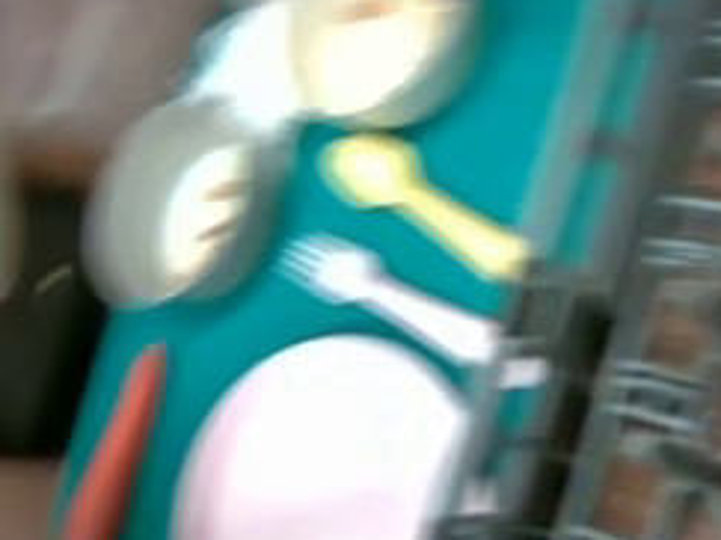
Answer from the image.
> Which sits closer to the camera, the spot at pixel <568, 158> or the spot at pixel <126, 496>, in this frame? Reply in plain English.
Between the spot at pixel <568, 158> and the spot at pixel <126, 496>, the one more in the foreground is the spot at pixel <568, 158>.
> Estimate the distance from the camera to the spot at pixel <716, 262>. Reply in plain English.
The scene depth at the spot at pixel <716, 262> is 38.7 centimetres.
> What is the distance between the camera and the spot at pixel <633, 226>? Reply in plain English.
The spot at pixel <633, 226> appears at a camera distance of 38.2 centimetres.
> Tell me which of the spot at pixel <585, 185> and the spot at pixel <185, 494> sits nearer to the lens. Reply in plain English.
Of the spot at pixel <585, 185> and the spot at pixel <185, 494>, the lower depth value goes to the spot at pixel <585, 185>.
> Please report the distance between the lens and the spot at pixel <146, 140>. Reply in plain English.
The camera is separated from the spot at pixel <146, 140> by 58.1 centimetres.
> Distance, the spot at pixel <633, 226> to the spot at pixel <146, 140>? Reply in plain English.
Between the spot at pixel <633, 226> and the spot at pixel <146, 140>, the distance is 31.4 centimetres.
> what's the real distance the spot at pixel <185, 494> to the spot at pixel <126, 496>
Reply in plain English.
From the spot at pixel <185, 494> to the spot at pixel <126, 496> it is 5.8 centimetres.
